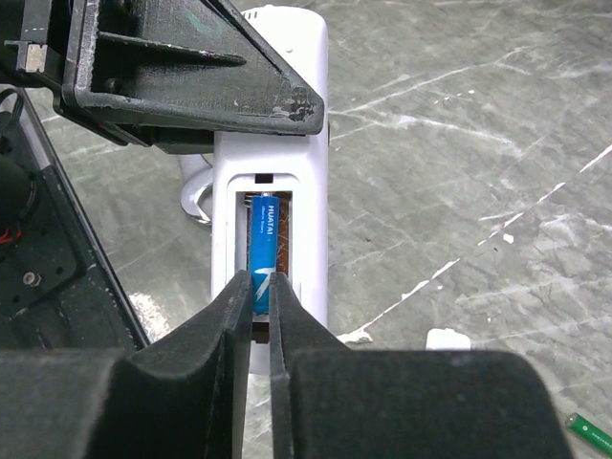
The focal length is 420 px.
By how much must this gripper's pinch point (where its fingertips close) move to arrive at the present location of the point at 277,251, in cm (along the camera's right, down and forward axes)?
(0.6, -1.0, 0.3)

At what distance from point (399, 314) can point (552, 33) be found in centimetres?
27.4

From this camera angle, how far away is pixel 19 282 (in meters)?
0.311

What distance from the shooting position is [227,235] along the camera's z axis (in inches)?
5.98

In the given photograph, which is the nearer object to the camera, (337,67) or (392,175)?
(392,175)

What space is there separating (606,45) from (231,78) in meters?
0.354

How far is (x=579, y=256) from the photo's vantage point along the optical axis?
11.55 inches

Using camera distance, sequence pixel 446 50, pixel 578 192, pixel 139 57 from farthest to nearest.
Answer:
pixel 446 50, pixel 578 192, pixel 139 57

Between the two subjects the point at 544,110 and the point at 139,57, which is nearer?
the point at 139,57

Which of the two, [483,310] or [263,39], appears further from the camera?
[483,310]

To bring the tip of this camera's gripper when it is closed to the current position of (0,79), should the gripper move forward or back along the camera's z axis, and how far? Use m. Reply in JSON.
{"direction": "forward", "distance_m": 0.022}

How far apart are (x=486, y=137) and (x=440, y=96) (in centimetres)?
5.1

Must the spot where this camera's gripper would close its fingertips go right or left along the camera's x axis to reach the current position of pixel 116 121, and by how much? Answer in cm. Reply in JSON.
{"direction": "left", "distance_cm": 5.3}

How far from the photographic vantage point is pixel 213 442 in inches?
2.46

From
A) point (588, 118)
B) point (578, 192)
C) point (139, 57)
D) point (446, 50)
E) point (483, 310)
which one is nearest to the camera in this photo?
point (139, 57)

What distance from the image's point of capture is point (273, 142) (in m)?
0.152

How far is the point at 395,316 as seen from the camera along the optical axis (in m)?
0.289

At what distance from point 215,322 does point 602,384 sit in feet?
0.900

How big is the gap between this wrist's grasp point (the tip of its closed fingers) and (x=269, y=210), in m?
0.025

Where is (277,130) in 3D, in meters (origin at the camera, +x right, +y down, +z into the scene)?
(-0.010, -0.035, 0.145)

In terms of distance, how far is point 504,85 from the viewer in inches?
13.69

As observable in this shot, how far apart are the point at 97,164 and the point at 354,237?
23.6 cm

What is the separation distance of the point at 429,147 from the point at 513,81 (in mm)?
92

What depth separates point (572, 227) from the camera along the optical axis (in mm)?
301

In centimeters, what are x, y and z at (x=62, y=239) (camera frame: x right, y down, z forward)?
(-19.8, 0.8, 32.2)

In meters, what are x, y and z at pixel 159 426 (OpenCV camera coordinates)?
(-0.016, 0.022, 0.044)

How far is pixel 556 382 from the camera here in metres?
0.267
